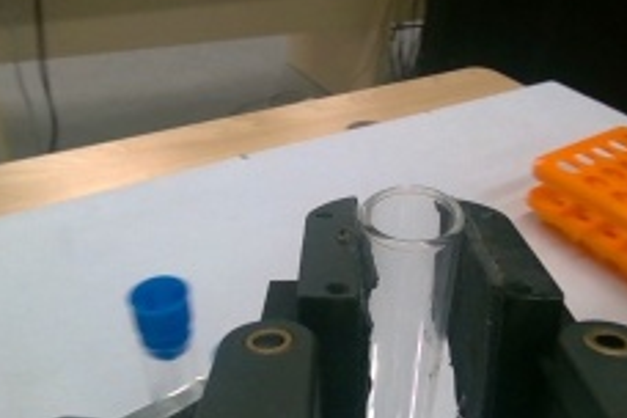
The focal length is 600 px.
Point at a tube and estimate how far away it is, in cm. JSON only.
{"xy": [411, 218], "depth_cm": 10.7}
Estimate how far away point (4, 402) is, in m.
0.27
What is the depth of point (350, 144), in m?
0.51
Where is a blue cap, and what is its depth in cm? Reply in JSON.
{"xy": [160, 306], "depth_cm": 15.7}
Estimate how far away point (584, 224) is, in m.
0.41
